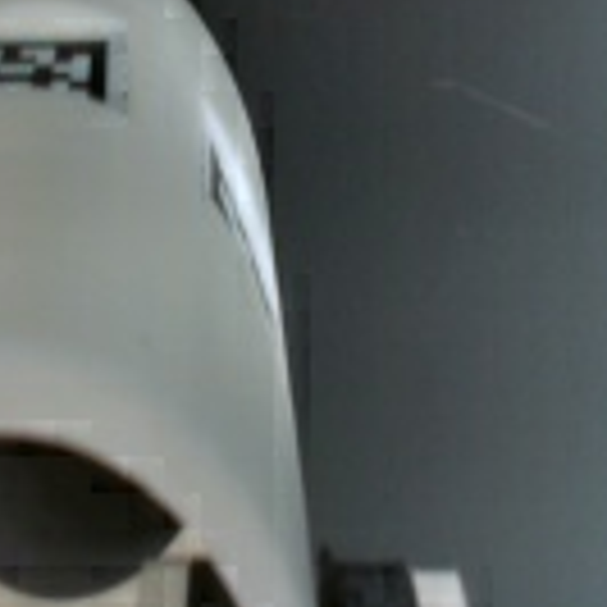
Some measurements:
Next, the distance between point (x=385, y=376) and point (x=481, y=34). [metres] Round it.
0.05 metres

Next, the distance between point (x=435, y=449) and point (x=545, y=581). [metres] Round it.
0.03 metres

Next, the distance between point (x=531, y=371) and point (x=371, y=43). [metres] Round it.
0.06 metres

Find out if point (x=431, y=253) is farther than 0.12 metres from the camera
Yep

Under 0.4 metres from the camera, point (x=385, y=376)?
Yep

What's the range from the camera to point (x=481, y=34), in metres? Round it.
0.16 metres

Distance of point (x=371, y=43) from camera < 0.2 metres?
Yep

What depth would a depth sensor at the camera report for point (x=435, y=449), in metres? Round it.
0.18 metres

